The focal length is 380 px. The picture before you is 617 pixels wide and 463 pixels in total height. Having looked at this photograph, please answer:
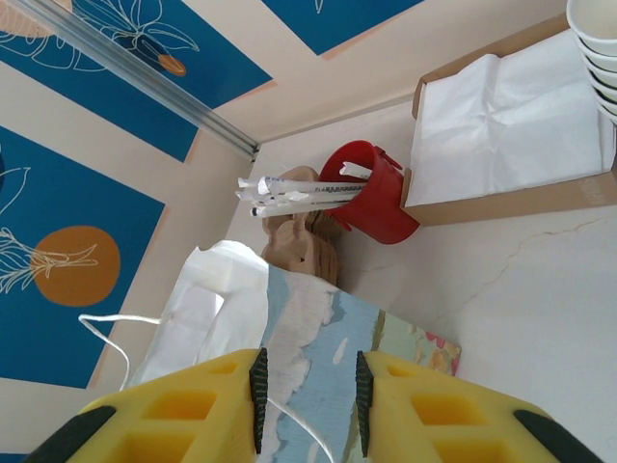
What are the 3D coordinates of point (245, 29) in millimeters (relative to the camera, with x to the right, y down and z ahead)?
(-100, -331, 617)

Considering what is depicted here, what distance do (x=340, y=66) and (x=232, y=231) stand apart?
42.0 centimetres

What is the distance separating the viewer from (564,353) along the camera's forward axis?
329mm

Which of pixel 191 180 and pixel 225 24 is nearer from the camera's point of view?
pixel 225 24

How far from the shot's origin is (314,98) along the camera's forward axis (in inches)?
28.94

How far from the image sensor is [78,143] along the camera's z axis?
75.0 cm

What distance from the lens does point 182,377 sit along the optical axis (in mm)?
74

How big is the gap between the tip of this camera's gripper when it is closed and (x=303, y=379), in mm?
165

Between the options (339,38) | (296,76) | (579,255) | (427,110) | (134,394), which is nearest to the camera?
(134,394)

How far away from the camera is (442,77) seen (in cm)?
51.1

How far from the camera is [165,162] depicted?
2.844 feet

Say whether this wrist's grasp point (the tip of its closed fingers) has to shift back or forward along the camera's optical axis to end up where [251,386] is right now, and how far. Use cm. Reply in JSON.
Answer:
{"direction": "back", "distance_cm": 1.8}

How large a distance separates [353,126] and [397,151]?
0.468ft

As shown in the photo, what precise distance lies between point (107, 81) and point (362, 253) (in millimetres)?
648

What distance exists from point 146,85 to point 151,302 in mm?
480

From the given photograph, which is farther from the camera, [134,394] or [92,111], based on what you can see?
[92,111]

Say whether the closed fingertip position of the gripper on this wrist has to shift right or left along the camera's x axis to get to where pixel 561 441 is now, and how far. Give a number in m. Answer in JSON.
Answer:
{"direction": "right", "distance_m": 0.036}

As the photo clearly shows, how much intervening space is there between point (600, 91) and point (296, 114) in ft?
1.987

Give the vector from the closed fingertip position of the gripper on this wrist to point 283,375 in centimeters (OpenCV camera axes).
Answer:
(-1.6, 5.7, 14.4)

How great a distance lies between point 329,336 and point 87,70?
784 millimetres

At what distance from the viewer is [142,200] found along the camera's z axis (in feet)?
2.729

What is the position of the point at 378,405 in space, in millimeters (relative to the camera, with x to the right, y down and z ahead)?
(13, 32, 70)

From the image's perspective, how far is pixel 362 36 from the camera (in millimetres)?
555

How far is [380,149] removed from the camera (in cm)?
45.4

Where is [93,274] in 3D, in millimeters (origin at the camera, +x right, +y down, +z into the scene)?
(-433, 87, 766)

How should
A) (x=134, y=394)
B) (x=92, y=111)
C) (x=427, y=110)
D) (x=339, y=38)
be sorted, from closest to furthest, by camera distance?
(x=134, y=394)
(x=427, y=110)
(x=339, y=38)
(x=92, y=111)

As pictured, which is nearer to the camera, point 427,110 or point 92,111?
point 427,110
